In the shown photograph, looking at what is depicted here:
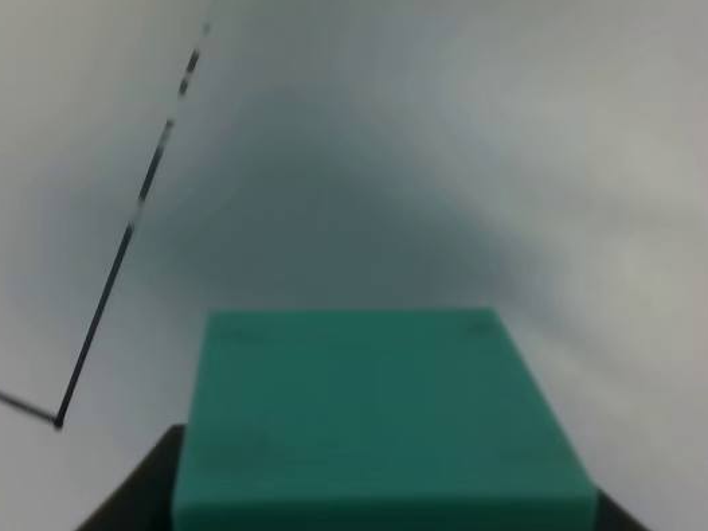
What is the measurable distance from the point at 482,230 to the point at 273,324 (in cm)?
11.5

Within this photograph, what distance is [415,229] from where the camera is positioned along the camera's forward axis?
23.3cm

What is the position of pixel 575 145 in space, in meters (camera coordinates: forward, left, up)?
(0.225, -0.060, 0.033)

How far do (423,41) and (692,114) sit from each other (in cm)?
7.4

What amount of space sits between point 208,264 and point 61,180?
49 millimetres

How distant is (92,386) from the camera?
0.25 meters

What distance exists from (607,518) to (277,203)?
0.513 feet

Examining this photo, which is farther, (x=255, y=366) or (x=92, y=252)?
(x=92, y=252)

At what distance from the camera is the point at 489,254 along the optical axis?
0.23 m

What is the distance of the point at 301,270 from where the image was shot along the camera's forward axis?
0.24m

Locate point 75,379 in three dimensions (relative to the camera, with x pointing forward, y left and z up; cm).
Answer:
(24.7, 8.5, -3.5)

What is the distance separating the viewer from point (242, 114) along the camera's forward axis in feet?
0.76

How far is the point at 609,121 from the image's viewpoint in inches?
8.81

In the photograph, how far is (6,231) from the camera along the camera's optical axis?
241mm

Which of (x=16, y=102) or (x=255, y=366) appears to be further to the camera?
(x=16, y=102)

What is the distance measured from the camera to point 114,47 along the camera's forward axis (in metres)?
0.23

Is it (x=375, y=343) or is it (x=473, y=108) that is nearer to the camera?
(x=375, y=343)

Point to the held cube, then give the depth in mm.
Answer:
[368,441], 100 mm
